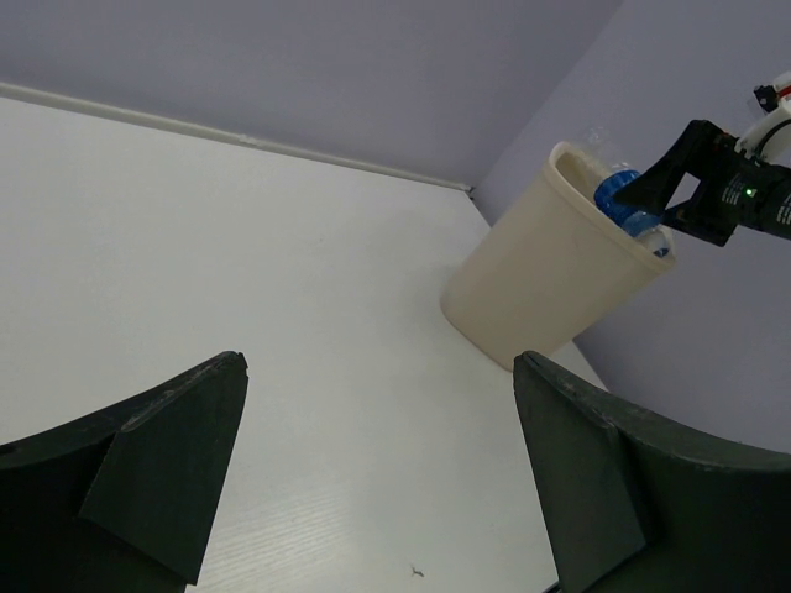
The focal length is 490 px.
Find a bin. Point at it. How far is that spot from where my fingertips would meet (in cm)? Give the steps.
Where the fingertips would meet: pixel (380, 356), depth ~ 14.9 cm
Bin: pixel (556, 264), depth ~ 57.4 cm
Ahead = object depth - fingertip depth = 57.4 - 14.9 = 42.5 cm
Right of the fingertips ~ 19.3 cm
Down from the fingertips ~ -6.2 cm
Total distance = sqrt(ahead**2 + right**2 + down**2) = sqrt(42.5**2 + 19.3**2 + (-6.2)**2) = 47.1 cm
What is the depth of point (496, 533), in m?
0.52
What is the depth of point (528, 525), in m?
0.55
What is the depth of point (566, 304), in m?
0.61
